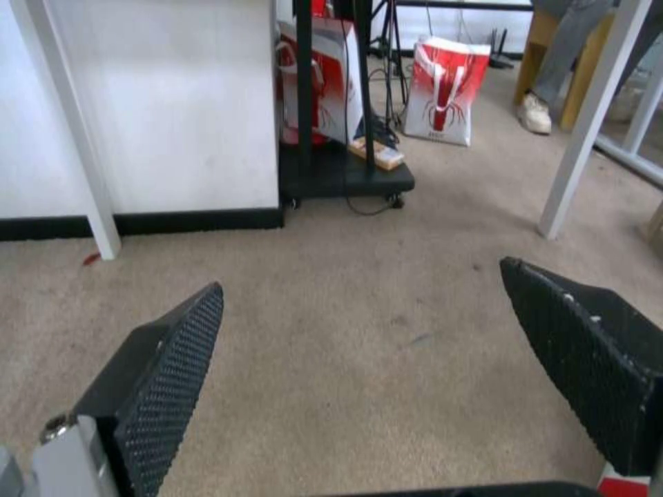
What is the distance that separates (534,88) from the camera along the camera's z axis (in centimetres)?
167.2

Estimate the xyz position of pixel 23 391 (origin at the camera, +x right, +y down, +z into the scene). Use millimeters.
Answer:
(-537, 176, 564)

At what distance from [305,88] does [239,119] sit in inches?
8.05

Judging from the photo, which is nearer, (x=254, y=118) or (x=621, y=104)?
(x=254, y=118)

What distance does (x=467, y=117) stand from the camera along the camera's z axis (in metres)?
1.395

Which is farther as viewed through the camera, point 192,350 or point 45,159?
point 45,159

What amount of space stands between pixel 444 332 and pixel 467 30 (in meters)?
2.632

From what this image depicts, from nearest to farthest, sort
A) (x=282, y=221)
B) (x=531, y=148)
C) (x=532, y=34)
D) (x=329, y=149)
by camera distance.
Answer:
(x=282, y=221) → (x=329, y=149) → (x=531, y=148) → (x=532, y=34)

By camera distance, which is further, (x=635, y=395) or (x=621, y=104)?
(x=621, y=104)

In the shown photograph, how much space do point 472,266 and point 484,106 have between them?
4.270 feet

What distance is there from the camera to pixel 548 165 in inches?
53.60

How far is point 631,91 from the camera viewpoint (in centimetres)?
193.0

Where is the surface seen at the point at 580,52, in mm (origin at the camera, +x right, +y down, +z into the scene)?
(1184, -737, 1604)

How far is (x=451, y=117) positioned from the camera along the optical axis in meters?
1.398

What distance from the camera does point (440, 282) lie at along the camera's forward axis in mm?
819

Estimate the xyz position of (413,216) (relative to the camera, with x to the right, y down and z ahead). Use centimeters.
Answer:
(23.9, -8.7, 102.1)

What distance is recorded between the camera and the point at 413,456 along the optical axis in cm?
52.2

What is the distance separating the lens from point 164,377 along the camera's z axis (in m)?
0.079

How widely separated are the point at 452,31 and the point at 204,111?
2539mm

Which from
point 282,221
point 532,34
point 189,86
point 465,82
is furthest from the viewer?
point 532,34

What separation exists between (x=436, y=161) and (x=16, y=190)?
4.266ft

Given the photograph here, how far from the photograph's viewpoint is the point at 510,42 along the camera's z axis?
278.5 cm

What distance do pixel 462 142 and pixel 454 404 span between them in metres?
1.080
